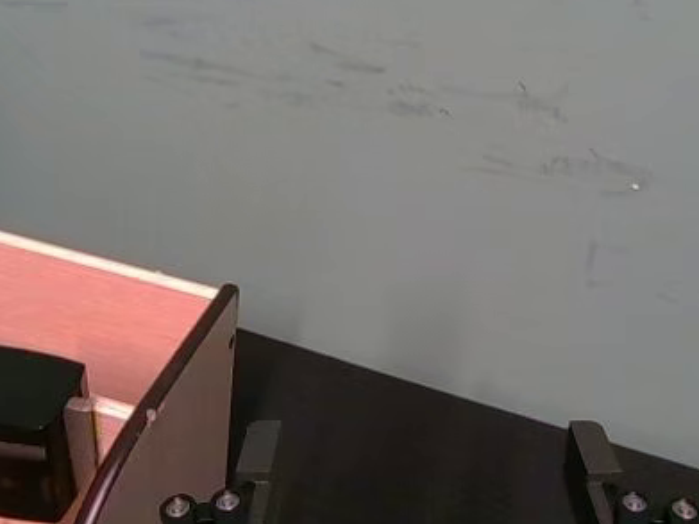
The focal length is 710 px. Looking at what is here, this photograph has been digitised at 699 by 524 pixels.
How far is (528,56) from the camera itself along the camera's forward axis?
0.328 m

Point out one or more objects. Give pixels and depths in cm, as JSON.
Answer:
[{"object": "black cap", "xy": [2, 496], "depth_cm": 20.6}]

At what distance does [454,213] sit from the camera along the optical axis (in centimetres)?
38.3

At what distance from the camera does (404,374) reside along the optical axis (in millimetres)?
451

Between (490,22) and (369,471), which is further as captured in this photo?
(369,471)

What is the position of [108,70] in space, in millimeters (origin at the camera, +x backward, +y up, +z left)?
(-402, 109, 137)

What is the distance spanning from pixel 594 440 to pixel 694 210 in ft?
0.763

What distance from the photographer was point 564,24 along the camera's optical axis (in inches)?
12.41

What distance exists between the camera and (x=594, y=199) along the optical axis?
355 mm

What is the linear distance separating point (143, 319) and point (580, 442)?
6.91 inches

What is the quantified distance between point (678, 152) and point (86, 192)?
0.348 meters

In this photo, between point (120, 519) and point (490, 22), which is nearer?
point (120, 519)

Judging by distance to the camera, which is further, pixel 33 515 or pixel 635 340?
pixel 635 340

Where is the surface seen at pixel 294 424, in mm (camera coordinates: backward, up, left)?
(-392, -88, 30)

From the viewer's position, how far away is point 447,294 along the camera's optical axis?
1.349 feet

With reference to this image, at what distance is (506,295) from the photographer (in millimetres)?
400

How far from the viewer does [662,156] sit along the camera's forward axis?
1.092 ft

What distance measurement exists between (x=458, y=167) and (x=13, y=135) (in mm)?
280
